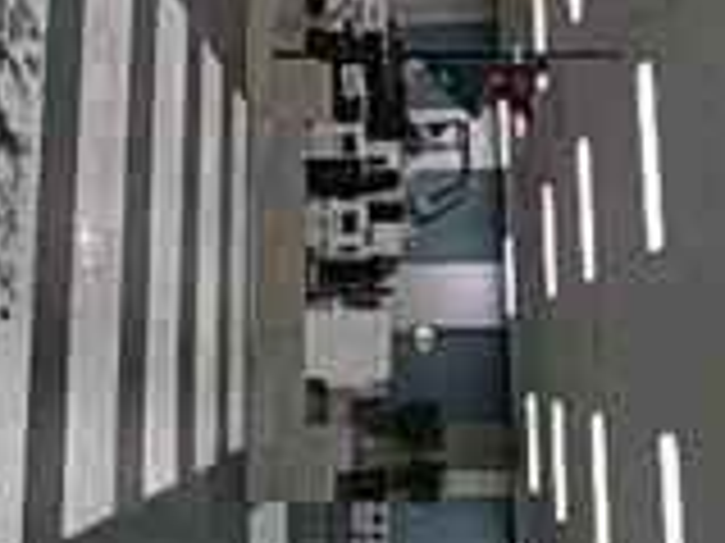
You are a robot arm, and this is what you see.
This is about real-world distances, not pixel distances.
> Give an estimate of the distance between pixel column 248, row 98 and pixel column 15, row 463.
about 414.0 cm
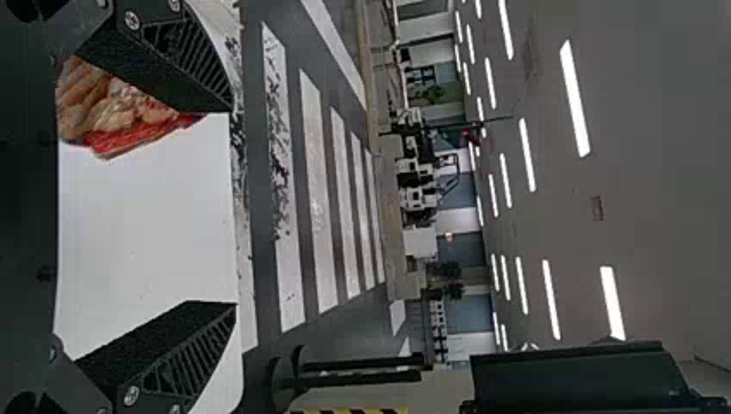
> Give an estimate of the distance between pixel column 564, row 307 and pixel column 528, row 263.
about 200.4 cm
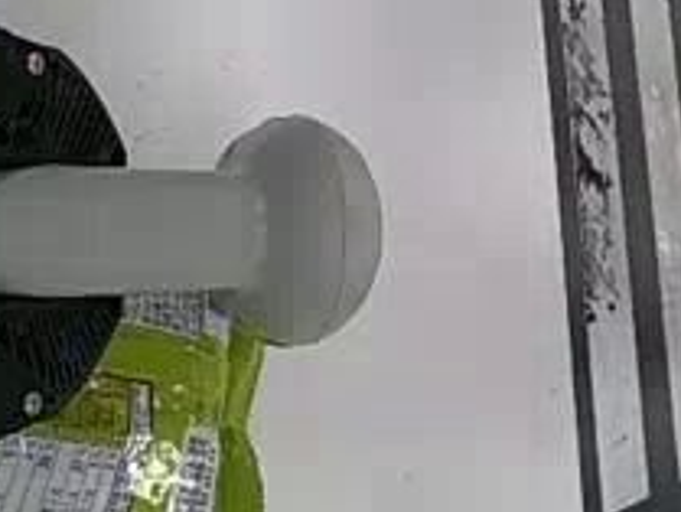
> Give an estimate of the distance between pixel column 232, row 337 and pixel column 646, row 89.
about 322.3 cm
